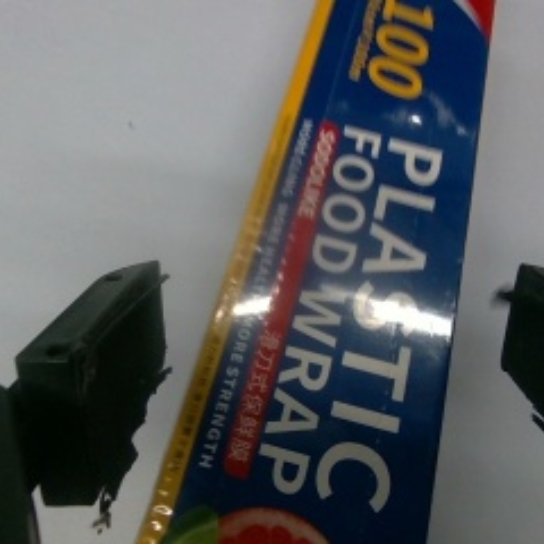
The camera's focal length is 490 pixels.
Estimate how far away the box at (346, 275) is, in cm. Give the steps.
Actual size: about 5.3 cm
Edge pixels: (233, 260), (460, 291)
Size in the image = sqrt((460 - 233)^2 + (291 - 260)^2) = 229 px
Depth = focal length * actual size / size in the image = 490 * 5.3 / 229 = 11.3 cm
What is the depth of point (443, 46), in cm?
14.3
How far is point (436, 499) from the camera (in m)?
0.145
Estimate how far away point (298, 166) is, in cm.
12.5
